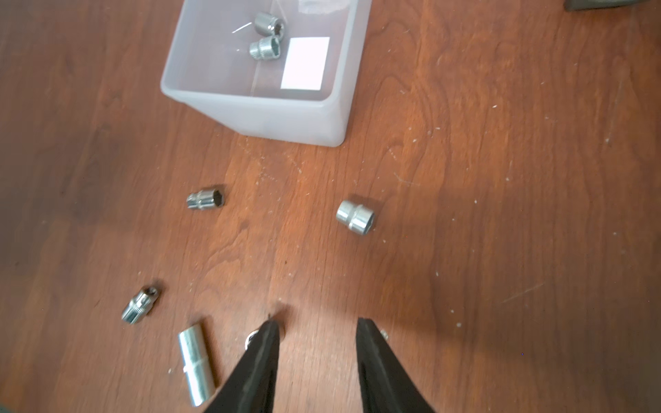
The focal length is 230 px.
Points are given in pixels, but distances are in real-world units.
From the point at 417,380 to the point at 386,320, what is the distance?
0.037m

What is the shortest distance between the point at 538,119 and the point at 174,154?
0.297m

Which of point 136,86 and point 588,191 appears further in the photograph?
point 136,86

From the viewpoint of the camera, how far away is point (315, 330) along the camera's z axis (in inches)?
6.55

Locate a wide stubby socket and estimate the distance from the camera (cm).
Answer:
(355, 217), 15.5 cm

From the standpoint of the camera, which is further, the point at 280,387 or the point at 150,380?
the point at 150,380

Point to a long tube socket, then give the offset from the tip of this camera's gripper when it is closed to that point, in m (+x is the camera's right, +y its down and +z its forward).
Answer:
(196, 362), offset (-0.091, 0.060, 0.076)

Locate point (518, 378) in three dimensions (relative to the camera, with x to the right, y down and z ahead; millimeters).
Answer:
(118, 97, 137)

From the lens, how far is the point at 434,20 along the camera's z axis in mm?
181

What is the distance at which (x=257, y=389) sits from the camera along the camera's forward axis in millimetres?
66

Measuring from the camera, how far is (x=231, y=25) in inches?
7.06

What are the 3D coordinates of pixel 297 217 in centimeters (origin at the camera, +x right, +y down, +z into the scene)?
(-1.7, 1.1, 18.3)

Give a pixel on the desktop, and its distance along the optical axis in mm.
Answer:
[501, 214], 151 mm

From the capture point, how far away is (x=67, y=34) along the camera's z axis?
304 millimetres

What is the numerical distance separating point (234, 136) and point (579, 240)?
0.841ft

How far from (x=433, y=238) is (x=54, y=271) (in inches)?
14.37

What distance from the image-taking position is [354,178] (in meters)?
0.177

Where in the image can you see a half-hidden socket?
[251, 338]

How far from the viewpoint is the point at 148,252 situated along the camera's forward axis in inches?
8.47

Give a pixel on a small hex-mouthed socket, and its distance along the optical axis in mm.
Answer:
(206, 198), 192 mm

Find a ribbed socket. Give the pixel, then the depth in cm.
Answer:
[140, 304], 19.1 cm

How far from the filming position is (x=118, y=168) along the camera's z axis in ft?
0.795
